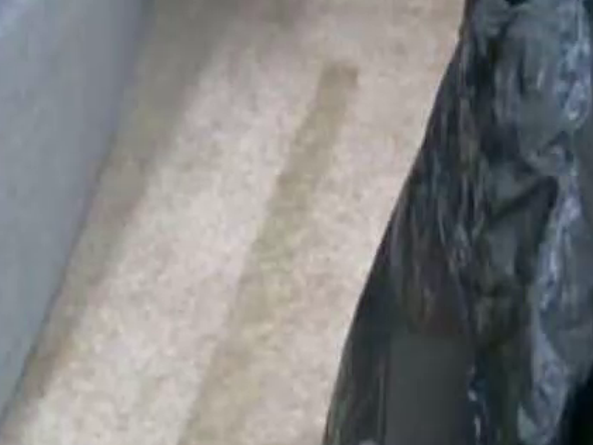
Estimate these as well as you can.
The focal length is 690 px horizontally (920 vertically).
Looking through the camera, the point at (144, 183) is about 27.8 inches away.
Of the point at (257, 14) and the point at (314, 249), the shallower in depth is the point at (314, 249).
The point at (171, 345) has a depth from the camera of 22.1 inches.
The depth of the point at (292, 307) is 22.7 inches.
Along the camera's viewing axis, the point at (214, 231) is 25.7 inches out.
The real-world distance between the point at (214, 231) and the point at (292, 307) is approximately 4.4 inches.
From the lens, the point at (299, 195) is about 26.7 inches away.
